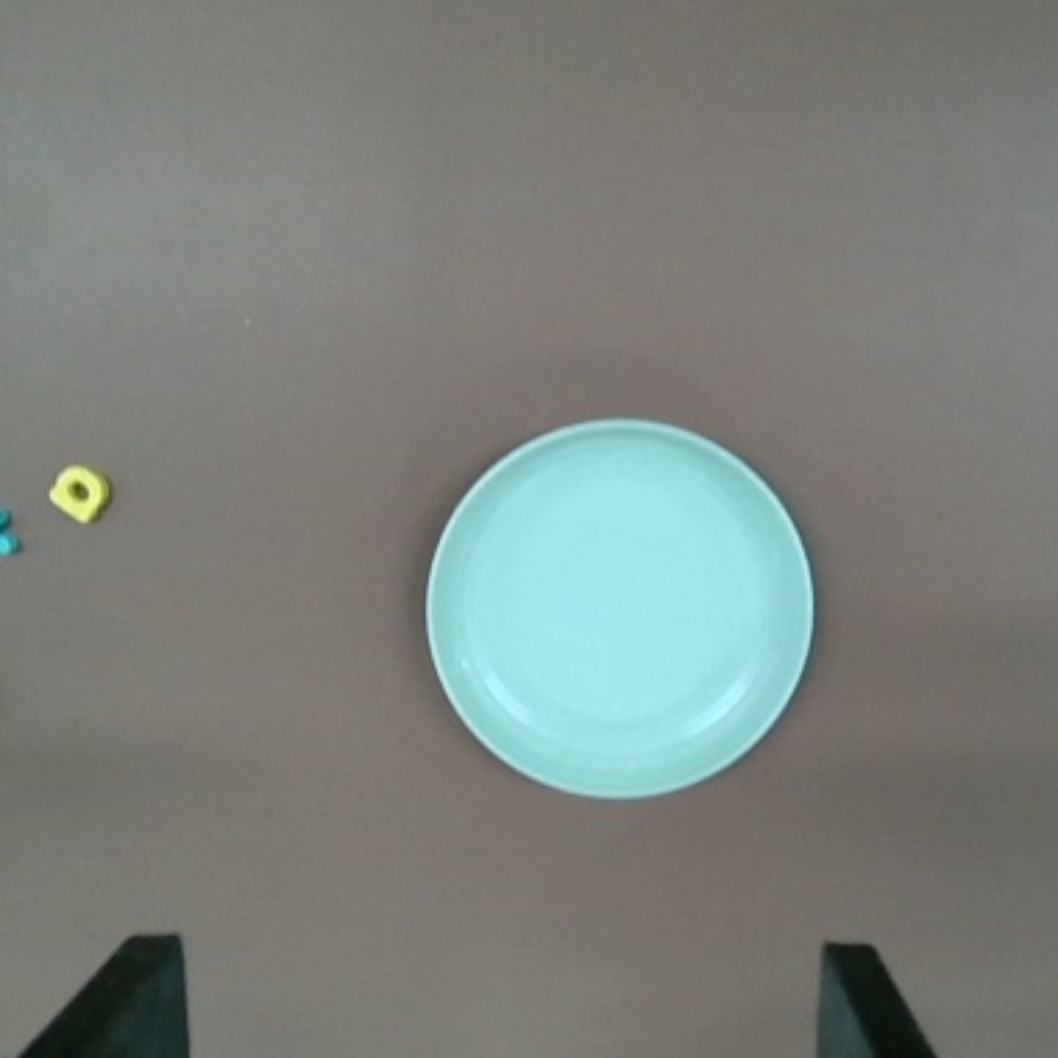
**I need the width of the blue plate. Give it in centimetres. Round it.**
I'd say 20 centimeters.

